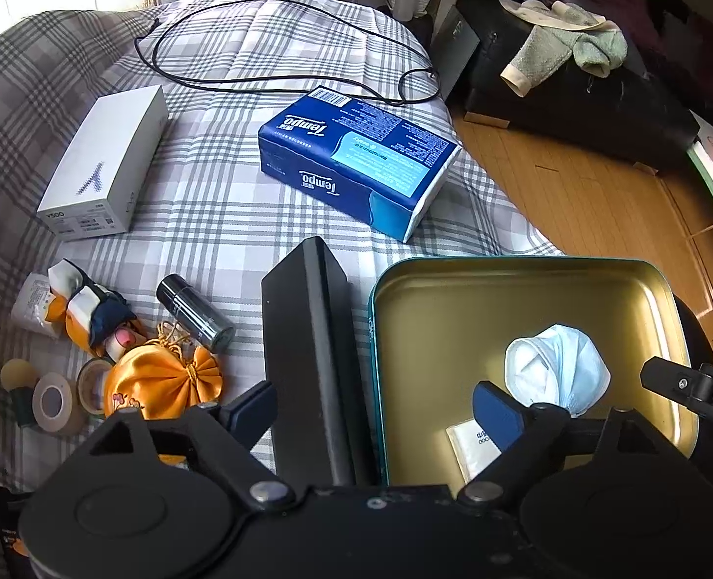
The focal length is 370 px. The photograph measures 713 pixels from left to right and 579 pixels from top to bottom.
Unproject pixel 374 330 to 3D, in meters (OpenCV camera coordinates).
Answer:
(0.012, 0.028, 0.246)

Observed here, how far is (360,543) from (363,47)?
1.951 ft

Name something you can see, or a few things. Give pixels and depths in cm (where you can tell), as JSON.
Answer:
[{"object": "blue Tempo tissue pack", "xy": [359, 166], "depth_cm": 27.8}, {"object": "small white packet", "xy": [469, 447], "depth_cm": 21.4}, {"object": "orange satin pouch", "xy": [163, 381], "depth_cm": 20.6}, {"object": "black cable", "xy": [270, 77]}, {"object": "white box", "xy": [104, 160], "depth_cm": 26.9}, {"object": "black box", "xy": [315, 361], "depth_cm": 20.1}]

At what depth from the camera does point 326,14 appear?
1.692 feet

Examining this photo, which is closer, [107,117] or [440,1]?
[107,117]

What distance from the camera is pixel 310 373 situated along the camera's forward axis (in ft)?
0.66

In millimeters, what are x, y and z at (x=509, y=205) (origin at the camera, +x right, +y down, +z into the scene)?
(175, -98, 390)

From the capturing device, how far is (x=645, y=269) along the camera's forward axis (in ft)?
0.93

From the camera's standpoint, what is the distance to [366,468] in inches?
7.68

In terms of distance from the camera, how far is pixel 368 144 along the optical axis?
11.34 inches

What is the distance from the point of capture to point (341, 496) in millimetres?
60

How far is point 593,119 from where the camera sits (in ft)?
3.00

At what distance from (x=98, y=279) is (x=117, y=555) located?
31.2 cm

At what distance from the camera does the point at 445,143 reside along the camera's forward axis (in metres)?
0.30

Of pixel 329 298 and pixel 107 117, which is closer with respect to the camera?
pixel 329 298

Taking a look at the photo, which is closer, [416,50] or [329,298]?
[329,298]

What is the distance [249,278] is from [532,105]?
1.03 metres

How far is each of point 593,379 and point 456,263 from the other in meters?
0.14
